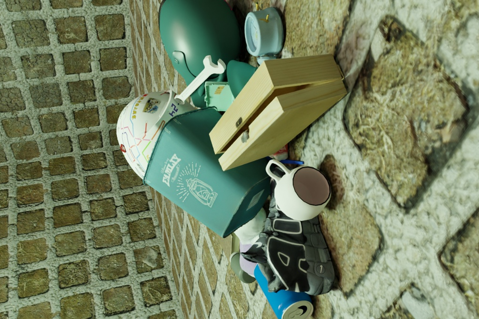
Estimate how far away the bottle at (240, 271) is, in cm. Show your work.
Opposite edges: (231, 254), (249, 283)
True span across the line of sight ≈ 9.6 cm
Span in pixels = √((249 - 231)² + (283 - 254)²) = 34 px
Focal length ≈ 440 px
Depth = focal length · true span / span in pixels = 440 · 9.6 / 34 = 124.2 cm
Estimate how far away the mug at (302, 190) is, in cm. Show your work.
Opposite edges: (273, 190), (331, 190)
True span across the line of sight ≈ 9.9 cm
Span in pixels = 331 - 273 = 58 px
Depth = focal length · true span / span in pixels = 440 · 9.9 / 58 = 75.1 cm
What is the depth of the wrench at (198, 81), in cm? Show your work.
Opposite edges: (221, 59), (177, 102)
True span across the line of sight ≈ 13.9 cm
Span in pixels = √((221 - 177)² + (102 - 59)²) = 62 px
Depth = focal length · true span / span in pixels = 440 · 13.9 / 62 = 98.6 cm
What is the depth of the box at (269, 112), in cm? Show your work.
Opposite edges: (214, 152), (332, 56)
True span across the line of sight ≈ 25.6 cm
Span in pixels = √((332 - 214)² + (152 - 56)²) = 152 px
Depth = focal length · true span / span in pixels = 440 · 25.6 / 152 = 74.1 cm
